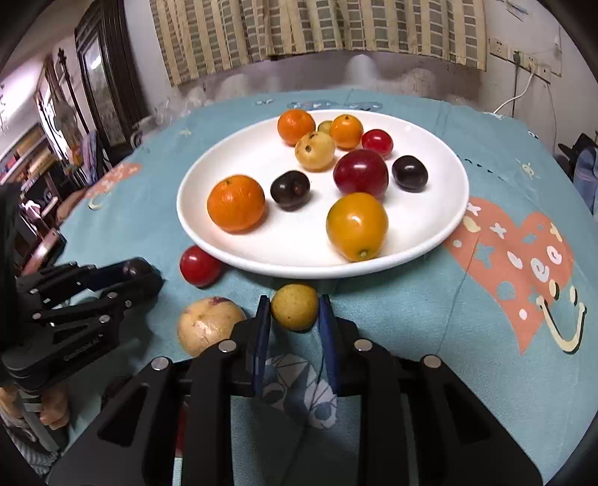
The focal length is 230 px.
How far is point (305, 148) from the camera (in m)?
0.200
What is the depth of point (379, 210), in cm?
11.9
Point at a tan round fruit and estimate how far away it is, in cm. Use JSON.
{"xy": [208, 321], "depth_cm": 10.4}
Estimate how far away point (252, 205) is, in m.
0.158
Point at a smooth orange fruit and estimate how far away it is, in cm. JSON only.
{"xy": [235, 201], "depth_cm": 15.3}
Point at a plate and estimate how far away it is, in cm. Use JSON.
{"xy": [289, 245], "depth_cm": 15.9}
